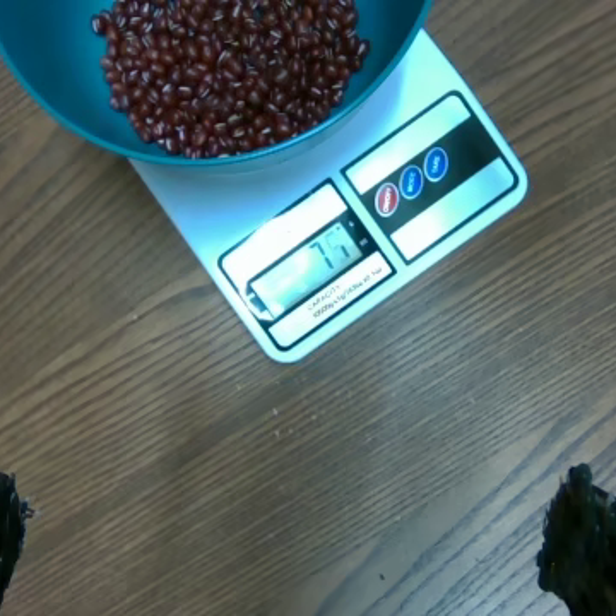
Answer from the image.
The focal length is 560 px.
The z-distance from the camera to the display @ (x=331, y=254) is 27 cm.
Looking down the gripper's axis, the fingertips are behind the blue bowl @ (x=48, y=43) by 18 cm.
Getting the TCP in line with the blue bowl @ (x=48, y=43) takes 10 cm to the left and 7 cm up.
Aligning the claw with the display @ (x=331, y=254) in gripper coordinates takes 2 cm to the right and 2 cm down.
